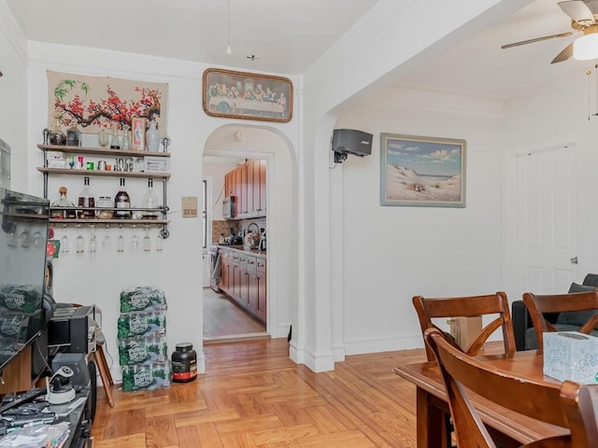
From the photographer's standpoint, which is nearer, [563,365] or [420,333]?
[563,365]

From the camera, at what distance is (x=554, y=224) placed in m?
4.02

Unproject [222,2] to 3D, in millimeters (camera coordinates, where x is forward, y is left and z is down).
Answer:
(2564, 460, -1341)

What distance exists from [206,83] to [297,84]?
82 cm

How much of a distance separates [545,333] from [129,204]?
2937 millimetres

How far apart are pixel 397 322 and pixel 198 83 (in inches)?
114

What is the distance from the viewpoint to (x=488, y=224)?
4504 millimetres

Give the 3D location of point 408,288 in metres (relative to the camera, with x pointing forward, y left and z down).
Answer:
(4.23, -1.09, 0.65)

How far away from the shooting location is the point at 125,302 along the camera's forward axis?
3186 millimetres

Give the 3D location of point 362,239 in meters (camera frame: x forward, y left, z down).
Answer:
(4.09, -0.61, 0.15)

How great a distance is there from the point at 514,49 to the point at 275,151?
254 cm

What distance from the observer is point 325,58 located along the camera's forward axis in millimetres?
3359

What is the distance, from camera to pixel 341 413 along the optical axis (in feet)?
9.00

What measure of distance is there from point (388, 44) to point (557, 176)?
8.10ft

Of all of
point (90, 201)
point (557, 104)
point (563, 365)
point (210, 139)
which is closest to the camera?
point (563, 365)

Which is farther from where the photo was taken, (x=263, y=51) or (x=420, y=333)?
(x=420, y=333)

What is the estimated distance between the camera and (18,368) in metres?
1.96

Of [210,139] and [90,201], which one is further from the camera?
[210,139]

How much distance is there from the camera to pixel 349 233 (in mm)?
4043

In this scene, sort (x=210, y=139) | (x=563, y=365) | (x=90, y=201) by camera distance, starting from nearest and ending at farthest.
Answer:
(x=563, y=365)
(x=90, y=201)
(x=210, y=139)

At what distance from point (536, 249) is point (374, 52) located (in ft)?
9.02

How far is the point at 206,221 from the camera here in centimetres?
869

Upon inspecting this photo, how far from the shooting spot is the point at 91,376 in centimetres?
271
